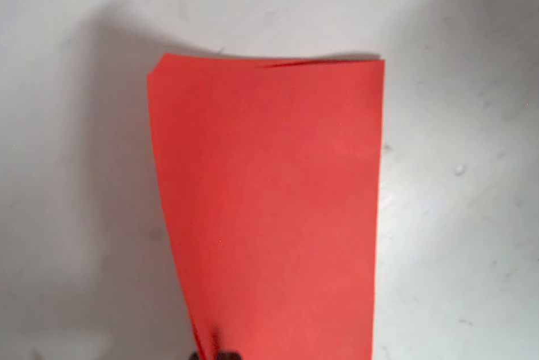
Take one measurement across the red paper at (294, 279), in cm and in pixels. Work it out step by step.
Actual size ≈ 5.5 cm
Edges: (179, 276), (374, 282)
Size in pixels = √((374 − 179)² + (282 − 276)²) = 195 px
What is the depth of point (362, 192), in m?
0.104
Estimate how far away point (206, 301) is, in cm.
10.1
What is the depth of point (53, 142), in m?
0.088
